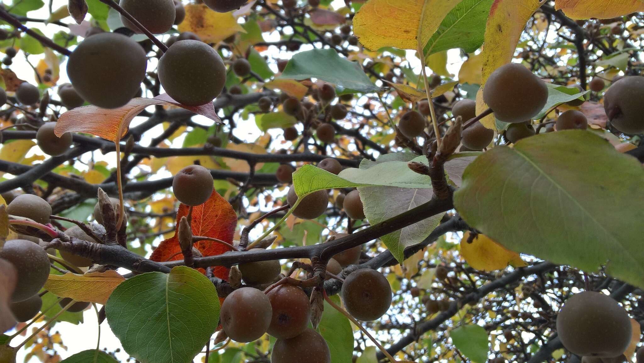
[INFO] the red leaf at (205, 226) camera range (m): 0.148
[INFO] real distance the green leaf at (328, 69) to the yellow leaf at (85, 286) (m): 0.096
